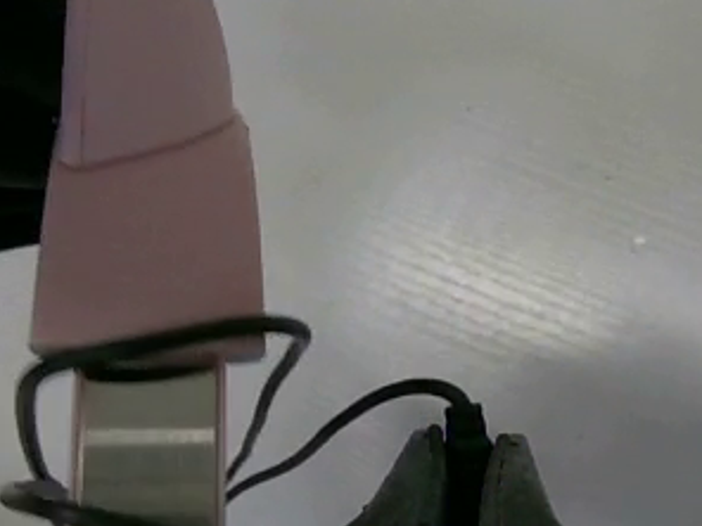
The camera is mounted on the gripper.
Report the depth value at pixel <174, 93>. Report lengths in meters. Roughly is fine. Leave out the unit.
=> 0.15
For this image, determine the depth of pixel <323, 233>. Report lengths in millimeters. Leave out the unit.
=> 395
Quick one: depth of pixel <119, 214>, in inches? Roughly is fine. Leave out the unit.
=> 5
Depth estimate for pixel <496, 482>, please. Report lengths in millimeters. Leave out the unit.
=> 112
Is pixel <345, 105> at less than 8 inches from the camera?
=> No.
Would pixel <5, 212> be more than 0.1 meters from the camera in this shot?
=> Yes.
